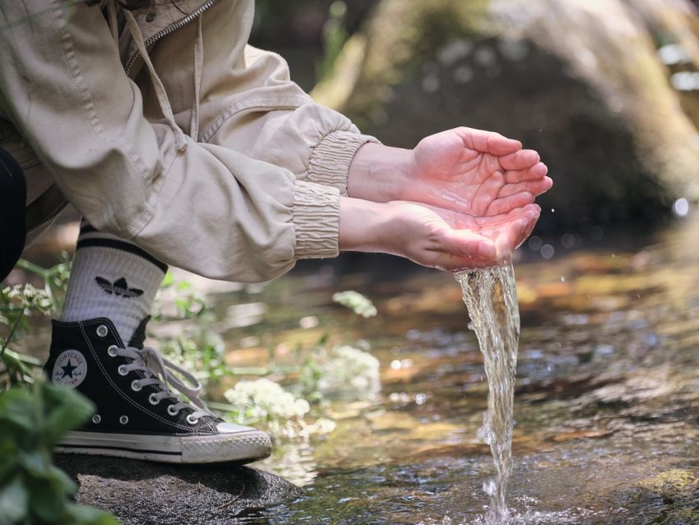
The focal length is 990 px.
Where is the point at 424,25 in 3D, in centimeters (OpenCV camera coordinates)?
(46, -145, 605)

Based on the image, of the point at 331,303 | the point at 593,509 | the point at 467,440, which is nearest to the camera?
the point at 593,509

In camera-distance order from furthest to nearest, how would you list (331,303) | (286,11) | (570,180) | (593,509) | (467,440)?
(286,11), (570,180), (331,303), (467,440), (593,509)

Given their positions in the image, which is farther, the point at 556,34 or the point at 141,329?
the point at 556,34

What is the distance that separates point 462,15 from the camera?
5972mm

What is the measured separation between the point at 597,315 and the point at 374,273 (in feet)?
6.01

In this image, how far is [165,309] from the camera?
14.5ft

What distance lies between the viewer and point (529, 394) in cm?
262

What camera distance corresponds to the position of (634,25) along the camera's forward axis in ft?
21.6

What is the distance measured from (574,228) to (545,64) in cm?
97

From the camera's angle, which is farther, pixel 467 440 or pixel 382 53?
pixel 382 53

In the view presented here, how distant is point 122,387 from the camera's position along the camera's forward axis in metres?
1.89

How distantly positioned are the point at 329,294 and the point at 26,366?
225cm

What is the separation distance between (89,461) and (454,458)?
2.49 feet

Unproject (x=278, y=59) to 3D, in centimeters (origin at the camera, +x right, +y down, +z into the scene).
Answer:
(-16, -46, 225)

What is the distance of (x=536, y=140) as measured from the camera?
567 cm

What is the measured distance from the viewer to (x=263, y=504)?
187 cm

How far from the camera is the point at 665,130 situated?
5896 millimetres

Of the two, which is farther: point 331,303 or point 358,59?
point 358,59

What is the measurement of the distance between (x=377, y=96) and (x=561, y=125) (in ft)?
3.56

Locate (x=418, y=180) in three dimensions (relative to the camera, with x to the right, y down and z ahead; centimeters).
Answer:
(14, -17, 201)

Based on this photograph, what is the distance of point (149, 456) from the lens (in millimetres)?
1906

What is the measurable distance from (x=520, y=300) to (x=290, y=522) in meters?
2.26
